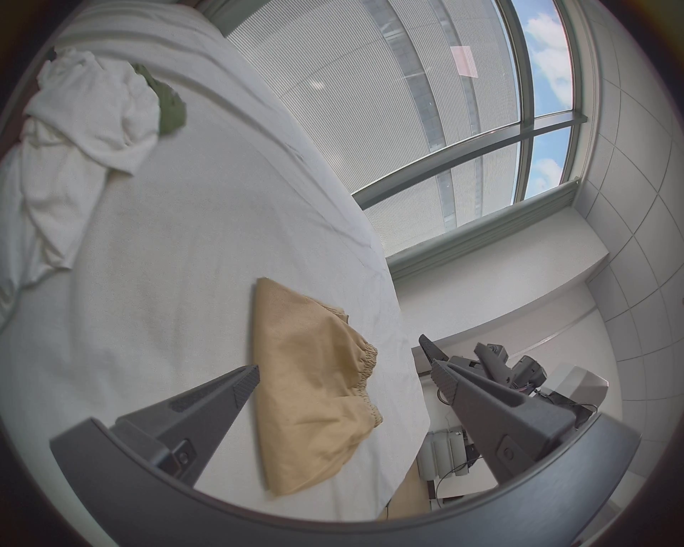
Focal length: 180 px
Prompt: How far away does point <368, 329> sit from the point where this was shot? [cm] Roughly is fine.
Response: 52 centimetres

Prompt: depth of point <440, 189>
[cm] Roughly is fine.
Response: 127 centimetres

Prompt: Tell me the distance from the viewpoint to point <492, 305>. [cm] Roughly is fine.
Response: 150 centimetres

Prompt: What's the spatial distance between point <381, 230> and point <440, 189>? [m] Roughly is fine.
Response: 0.61 metres

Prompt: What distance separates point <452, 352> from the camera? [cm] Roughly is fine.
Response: 181 centimetres

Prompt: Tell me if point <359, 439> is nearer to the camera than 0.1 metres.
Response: No

